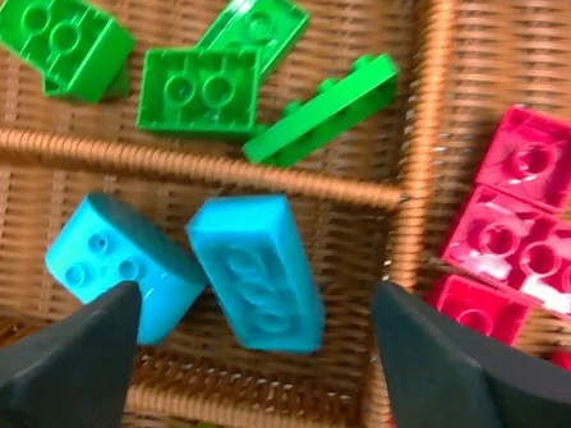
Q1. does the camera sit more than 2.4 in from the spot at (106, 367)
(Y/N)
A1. Y.

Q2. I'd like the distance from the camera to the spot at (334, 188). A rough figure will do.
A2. 0.17 m.

